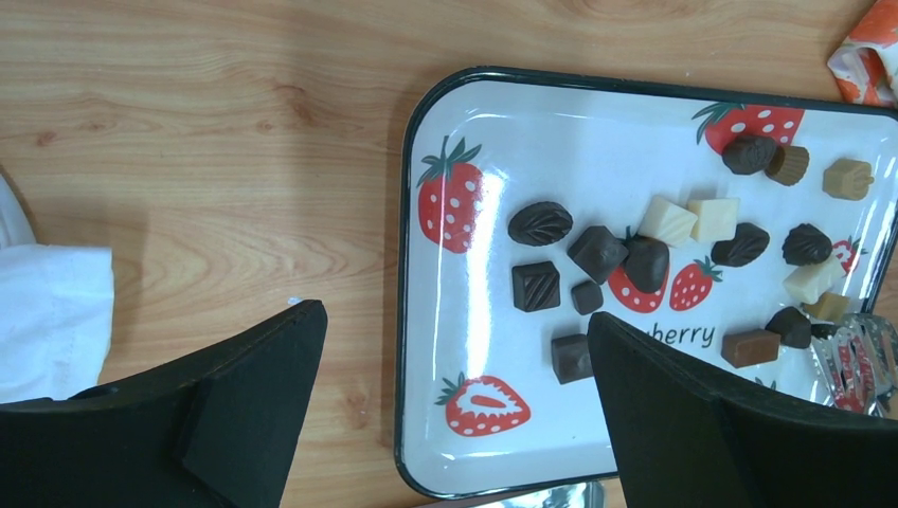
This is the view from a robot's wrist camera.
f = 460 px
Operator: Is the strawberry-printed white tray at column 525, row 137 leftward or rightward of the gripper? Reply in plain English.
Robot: right
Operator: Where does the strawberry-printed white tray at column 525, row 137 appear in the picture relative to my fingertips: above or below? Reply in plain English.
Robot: The strawberry-printed white tray at column 525, row 137 appears above the fingertips in the picture.
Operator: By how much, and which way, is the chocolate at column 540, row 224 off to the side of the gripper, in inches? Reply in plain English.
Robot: Estimate: 1.8 inches right.
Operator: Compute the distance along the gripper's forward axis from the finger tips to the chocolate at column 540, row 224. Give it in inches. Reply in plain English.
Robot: About 4.0 inches.
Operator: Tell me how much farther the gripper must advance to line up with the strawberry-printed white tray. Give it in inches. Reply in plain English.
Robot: 5.3 inches.
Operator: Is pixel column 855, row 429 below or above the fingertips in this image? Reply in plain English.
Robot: In the image, pixel column 855, row 429 is below the fingertips.
